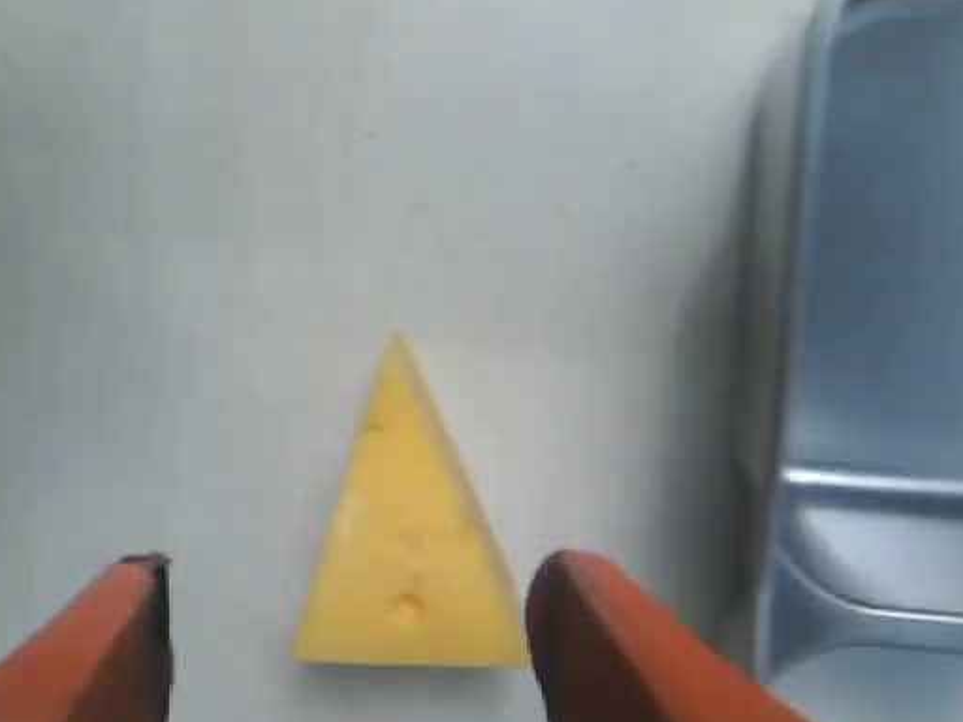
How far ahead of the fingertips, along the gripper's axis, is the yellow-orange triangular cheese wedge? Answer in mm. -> 68
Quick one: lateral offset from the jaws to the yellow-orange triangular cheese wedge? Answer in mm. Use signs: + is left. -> -8
